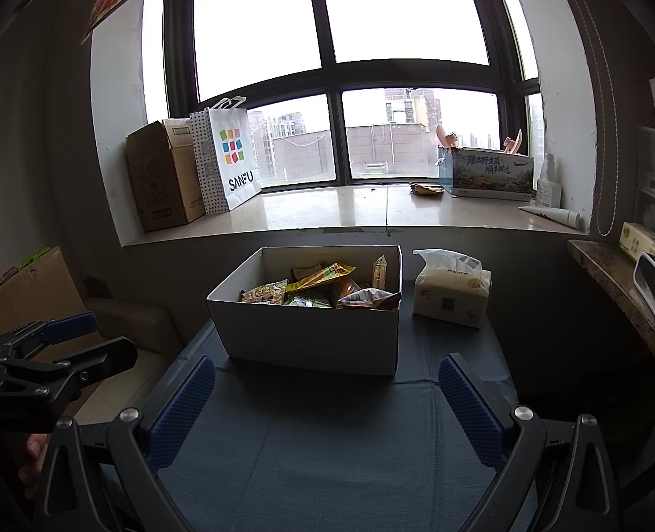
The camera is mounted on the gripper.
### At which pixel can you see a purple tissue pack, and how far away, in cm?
I don't see the purple tissue pack anywhere in the frame.

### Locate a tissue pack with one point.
(x=452, y=289)

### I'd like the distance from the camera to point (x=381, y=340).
34.2 cm from the camera.

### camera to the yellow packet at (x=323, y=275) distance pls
Around 48.7 cm.

